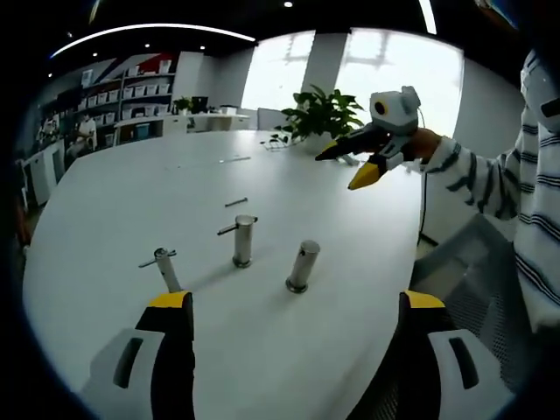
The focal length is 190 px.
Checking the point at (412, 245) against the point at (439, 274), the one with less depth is the point at (439, 274).
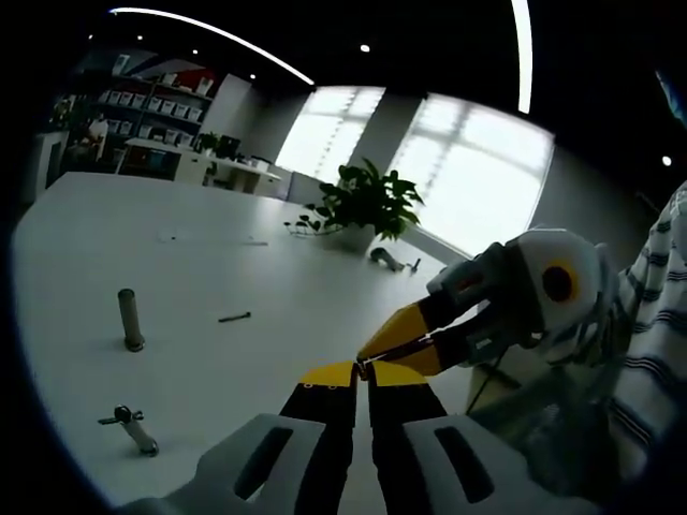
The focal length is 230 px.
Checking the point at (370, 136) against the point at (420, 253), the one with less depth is the point at (420, 253).
